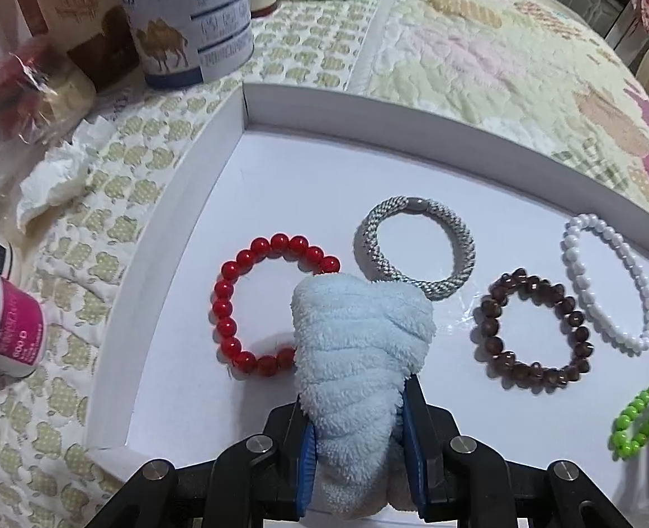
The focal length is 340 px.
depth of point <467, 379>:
5.7 inches
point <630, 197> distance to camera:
8.3 inches
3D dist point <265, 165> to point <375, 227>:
3.0 inches
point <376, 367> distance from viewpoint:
3.7 inches
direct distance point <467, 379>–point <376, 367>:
3.1 inches
